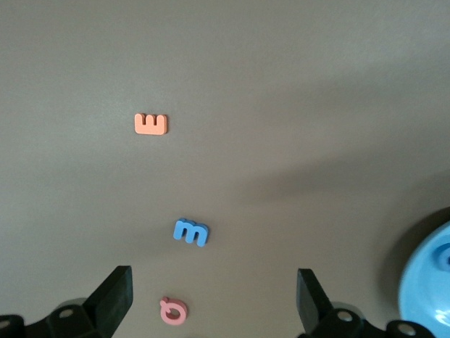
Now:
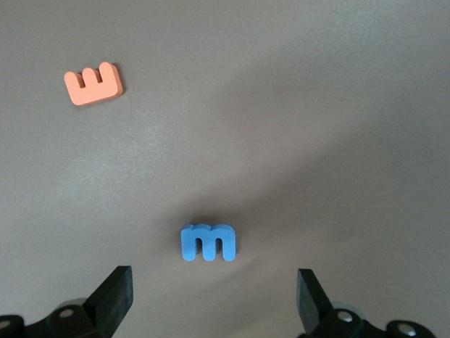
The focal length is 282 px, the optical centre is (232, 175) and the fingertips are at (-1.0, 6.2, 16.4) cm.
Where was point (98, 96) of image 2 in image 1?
[151, 132]
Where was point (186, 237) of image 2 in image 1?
[178, 225]
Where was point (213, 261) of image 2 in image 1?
[190, 244]
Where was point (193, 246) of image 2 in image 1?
[181, 231]
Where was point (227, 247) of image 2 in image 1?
[200, 238]
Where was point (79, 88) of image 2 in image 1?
[141, 124]
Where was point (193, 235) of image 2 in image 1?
[183, 225]
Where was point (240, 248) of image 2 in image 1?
[208, 240]
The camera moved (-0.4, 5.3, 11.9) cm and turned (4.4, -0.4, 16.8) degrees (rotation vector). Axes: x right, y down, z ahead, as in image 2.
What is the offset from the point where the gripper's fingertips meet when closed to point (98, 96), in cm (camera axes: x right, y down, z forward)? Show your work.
Match in image 1: (151, 132)
Lens distortion: small
Without the rotation = (151, 132) rotated by (-4.4, 0.4, -16.8) degrees = (148, 178)
Disparity in y = 178 - 96 = 82 px
Pixels from centre = 178 - 175 = 3 px
Depth = (focal length × move down - pixels from centre × move ahead) / disparity = (282 × 5.3 - 3 × 11.9) / 82 = (1494.6 - 35.7) / 82 = 1458.9 / 82 = 17.8 cm
Right of the camera = (x - centre x) × depth / focal length = (98 - 232) × 17.8 / 282 = -8.5 cm
Down from the camera = (y - centre y) × depth / focal length = (96 - 175) × 17.8 / 282 = -5.0 cm
Offset = (right, down, depth) - fingertips = (-8.5, -5.0, 17.8) - (-1.0, 6.2, 16.4) = (-7.5, -11.2, 1.4) cm
Between the fingers? no
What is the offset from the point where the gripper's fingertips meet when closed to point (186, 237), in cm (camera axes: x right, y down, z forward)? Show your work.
Match in image 1: (178, 225)
Lens distortion: small
Without the rotation = (178, 225) rotated by (-4.4, 0.4, -16.8) degrees = (199, 261)
Disparity in y = 261 - 237 = 24 px
Pixels from centre = 261 - 175 = 86 px
Depth = (focal length × move down - pixels from centre × move ahead) / disparity = (282 × 5.3 - 86 × 11.9) / 24 = (1494.6 - 1023.4) / 24 = 471.2 / 24 = 19.6 cm
Right of the camera = (x - centre x) × depth / focal length = (186 - 232) × 19.6 / 282 = -3.2 cm
Down from the camera = (y - centre y) × depth / focal length = (237 - 175) × 19.6 / 282 = 4.3 cm
Offset = (right, down, depth) - fingertips = (-3.2, 4.3, 19.6) - (-1.0, 6.2, 16.4) = (-2.2, -1.9, 3.2) cm
Between the fingers? no
